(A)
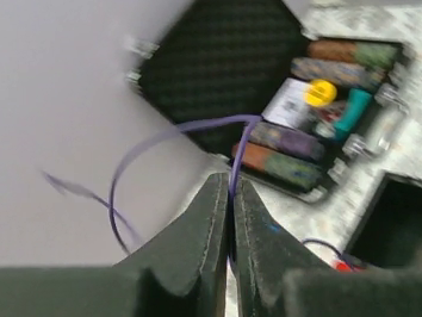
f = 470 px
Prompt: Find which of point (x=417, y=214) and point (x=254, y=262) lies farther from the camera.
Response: point (x=417, y=214)

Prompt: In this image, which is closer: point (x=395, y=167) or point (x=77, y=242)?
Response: point (x=395, y=167)

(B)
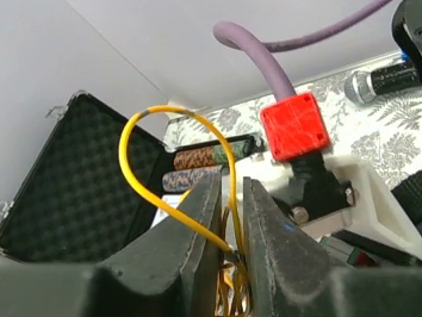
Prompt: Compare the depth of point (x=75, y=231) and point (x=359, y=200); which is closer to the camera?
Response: point (x=359, y=200)

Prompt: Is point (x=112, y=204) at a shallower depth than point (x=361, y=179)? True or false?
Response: false

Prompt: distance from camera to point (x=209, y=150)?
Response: 0.825 m

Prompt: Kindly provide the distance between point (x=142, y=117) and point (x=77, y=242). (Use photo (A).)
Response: 0.220 m

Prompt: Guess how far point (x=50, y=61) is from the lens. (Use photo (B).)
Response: 0.854 m

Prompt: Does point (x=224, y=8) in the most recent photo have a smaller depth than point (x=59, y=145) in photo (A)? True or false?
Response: false

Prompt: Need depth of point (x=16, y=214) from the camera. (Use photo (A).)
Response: 0.673 m

